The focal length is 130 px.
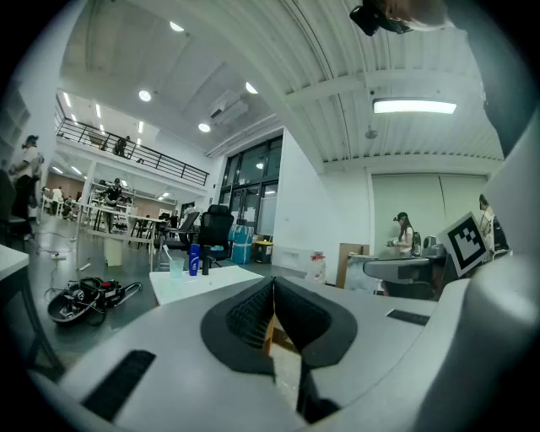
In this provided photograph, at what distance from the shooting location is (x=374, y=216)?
216.5 cm

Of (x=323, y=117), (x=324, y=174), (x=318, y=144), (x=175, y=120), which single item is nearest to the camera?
(x=323, y=117)

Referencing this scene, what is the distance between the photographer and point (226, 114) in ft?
13.315

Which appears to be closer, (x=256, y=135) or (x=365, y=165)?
(x=365, y=165)

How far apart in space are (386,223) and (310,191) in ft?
6.084

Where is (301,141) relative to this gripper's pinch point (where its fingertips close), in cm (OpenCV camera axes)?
(51.0, -131.4, 183.9)

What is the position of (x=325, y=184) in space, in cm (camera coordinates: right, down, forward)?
(129.7, -75.1, 286.9)

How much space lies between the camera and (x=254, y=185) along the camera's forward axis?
461.0 centimetres

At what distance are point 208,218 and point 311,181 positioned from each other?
8.188ft

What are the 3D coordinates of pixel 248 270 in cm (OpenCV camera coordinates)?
(-44.9, 109.5, 240.7)

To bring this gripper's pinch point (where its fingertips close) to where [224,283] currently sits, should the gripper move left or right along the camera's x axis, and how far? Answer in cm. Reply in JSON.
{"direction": "left", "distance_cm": 25.4}

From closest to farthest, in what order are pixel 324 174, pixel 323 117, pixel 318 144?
1. pixel 323 117
2. pixel 318 144
3. pixel 324 174

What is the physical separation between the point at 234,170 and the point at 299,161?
336.0 cm

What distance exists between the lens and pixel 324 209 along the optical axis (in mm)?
2796

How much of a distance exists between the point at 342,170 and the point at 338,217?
112.9 centimetres

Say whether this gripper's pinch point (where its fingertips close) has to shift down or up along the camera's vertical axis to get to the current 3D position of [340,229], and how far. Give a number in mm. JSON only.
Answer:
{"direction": "down", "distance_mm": 253}

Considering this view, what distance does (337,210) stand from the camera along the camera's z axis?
2.621 m

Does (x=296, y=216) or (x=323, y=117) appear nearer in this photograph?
(x=323, y=117)

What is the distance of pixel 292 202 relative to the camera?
329.1cm

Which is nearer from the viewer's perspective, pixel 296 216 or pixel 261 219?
pixel 296 216

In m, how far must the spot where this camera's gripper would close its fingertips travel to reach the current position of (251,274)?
0.817

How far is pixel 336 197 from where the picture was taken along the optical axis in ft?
8.810

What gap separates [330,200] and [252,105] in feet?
14.569

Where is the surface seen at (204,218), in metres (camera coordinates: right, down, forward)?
(-1.045, 0.052, 1.873)

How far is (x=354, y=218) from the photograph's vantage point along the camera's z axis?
2399mm

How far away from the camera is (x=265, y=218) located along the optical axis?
4.155m

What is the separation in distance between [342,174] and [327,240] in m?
1.564
